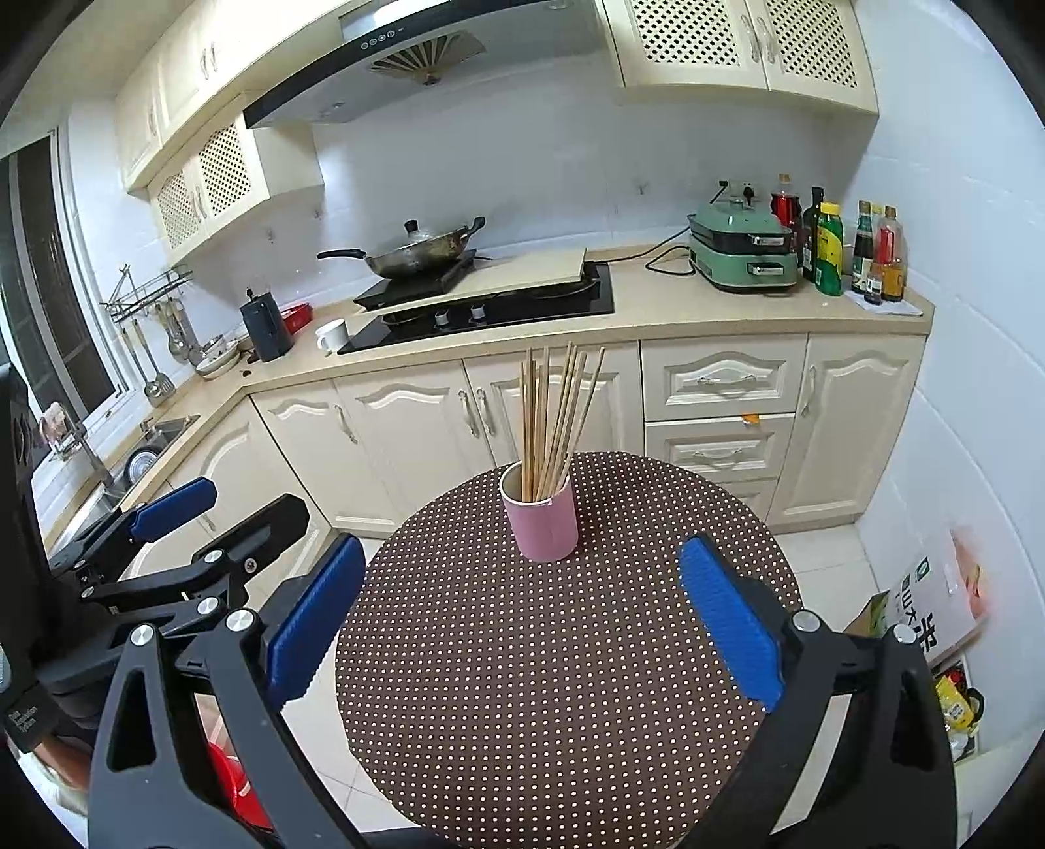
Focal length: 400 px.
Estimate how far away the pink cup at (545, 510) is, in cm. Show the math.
True size ≈ 7.6 cm
Endpoints: (508, 516), (575, 506)
Size in the image = √((575 - 508)² + (516 - 506)²) = 68 px
Distance = focal length · true size / size in the image = 400 · 7.6 / 68 = 44.7 cm
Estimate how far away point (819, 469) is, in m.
0.91
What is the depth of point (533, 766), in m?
0.27
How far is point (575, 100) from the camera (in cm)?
91.9
